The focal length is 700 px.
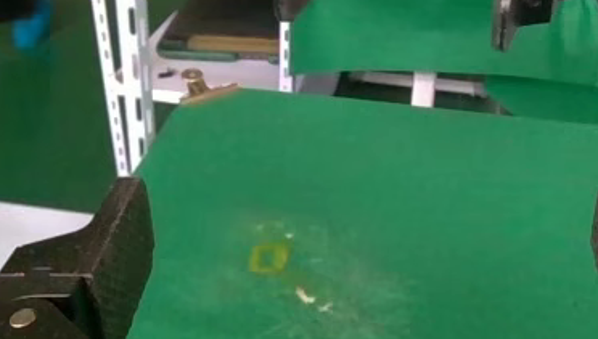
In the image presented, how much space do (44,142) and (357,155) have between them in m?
1.623

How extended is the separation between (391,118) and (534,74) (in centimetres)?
68.5

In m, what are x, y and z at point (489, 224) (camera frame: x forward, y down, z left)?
(0.653, 0.051, -0.179)

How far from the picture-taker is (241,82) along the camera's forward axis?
75.96 inches

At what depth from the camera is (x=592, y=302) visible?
0.571 meters

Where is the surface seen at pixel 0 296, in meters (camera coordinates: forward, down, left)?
(0.116, 0.021, 0.049)

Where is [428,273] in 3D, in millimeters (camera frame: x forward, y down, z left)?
(594, 89, -111)

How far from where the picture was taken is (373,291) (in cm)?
57.5

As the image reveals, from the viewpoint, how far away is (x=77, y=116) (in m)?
2.268

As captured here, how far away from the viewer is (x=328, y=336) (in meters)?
0.532

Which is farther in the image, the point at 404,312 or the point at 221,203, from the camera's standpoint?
the point at 221,203

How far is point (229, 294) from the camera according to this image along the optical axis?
22.27 inches

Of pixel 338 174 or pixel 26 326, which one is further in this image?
pixel 338 174

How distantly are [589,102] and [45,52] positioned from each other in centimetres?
201.3

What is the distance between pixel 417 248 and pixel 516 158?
0.200 meters

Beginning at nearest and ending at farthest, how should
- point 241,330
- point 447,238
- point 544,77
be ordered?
point 241,330 → point 447,238 → point 544,77

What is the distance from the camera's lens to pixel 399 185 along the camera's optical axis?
70.1 centimetres

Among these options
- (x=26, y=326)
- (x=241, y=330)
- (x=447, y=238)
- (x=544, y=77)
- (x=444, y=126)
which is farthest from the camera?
(x=544, y=77)

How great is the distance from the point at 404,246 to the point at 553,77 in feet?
2.871

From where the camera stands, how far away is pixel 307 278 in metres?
0.585

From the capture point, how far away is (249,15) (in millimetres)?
2071

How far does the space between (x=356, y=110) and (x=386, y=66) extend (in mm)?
688
